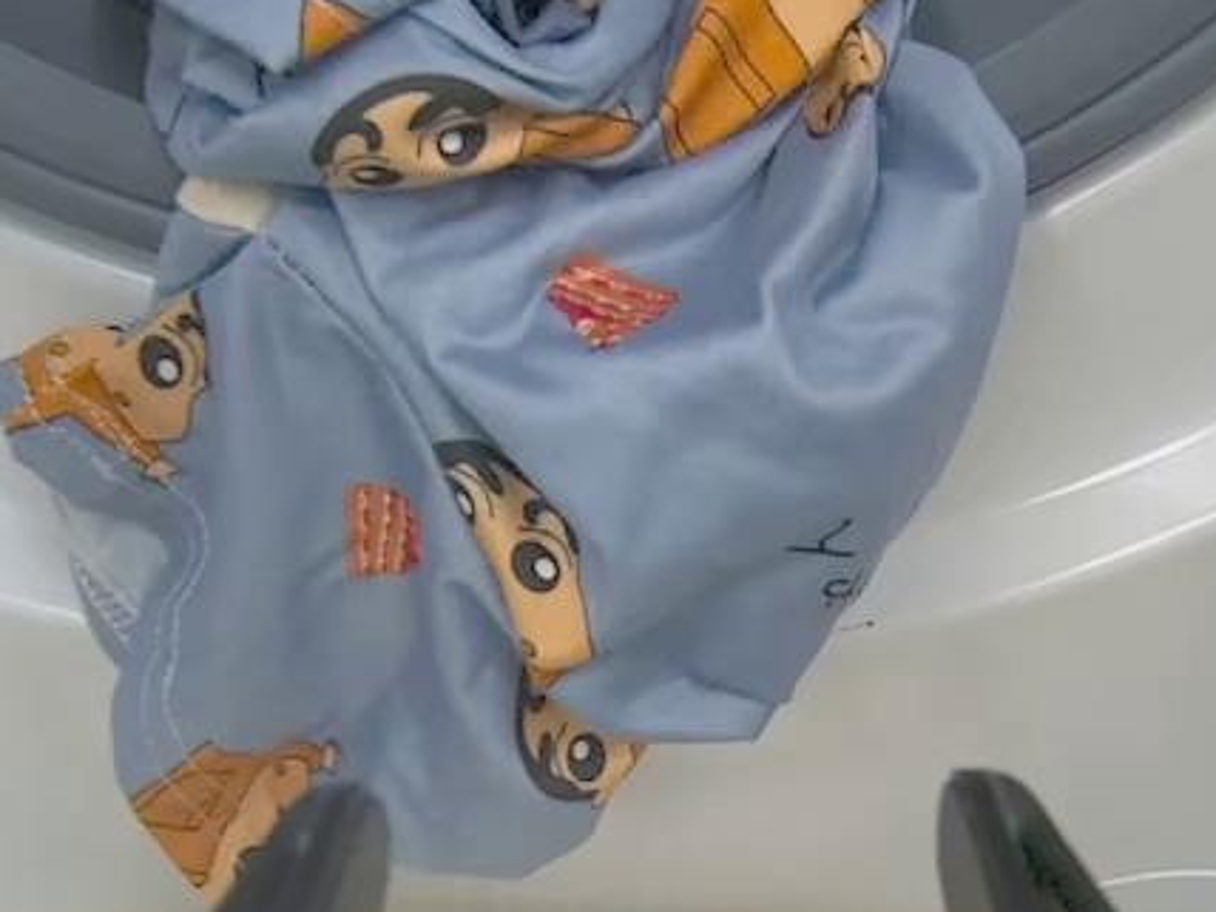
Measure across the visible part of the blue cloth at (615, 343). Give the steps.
Actual size ~ 12.6 cm
Opposite edges: (164, 249), (965, 417)
Size in pixels = sqrt((965 - 164)**2 + (417 - 249)**2) = 818 px
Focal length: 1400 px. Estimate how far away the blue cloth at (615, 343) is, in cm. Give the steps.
Depth = focal length * actual size / size in pixels = 1400 * 12.6 / 818 = 21.6 cm
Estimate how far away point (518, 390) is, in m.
0.20
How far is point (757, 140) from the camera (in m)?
0.21
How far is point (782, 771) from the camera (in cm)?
33.2
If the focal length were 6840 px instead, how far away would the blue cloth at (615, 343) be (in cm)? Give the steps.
Depth = focal length * actual size / size in pixels = 6840 * 12.6 / 818 = 105.4 cm
